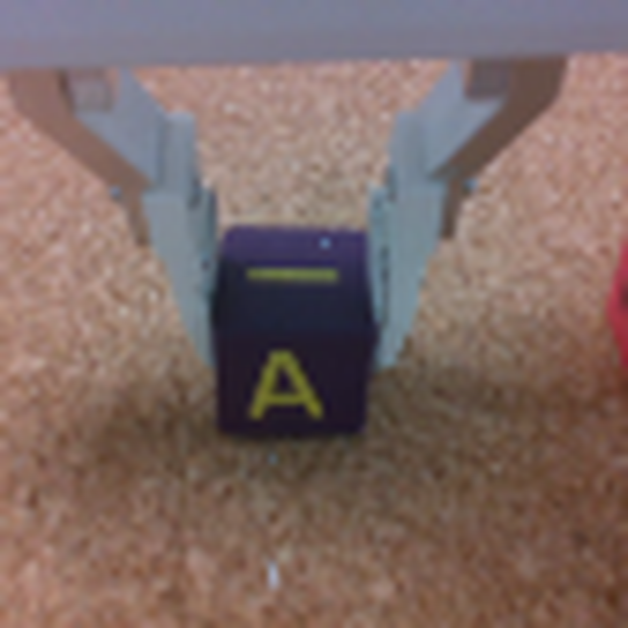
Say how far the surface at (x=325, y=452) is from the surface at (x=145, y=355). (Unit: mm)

56 millimeters

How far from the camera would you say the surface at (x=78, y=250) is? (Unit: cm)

23.5 centimeters

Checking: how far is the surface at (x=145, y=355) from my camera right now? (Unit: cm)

20.5 centimeters

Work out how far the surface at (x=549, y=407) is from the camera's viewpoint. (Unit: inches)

7.5 inches

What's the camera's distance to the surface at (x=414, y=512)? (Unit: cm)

17.2 centimeters

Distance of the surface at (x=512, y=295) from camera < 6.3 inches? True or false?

False

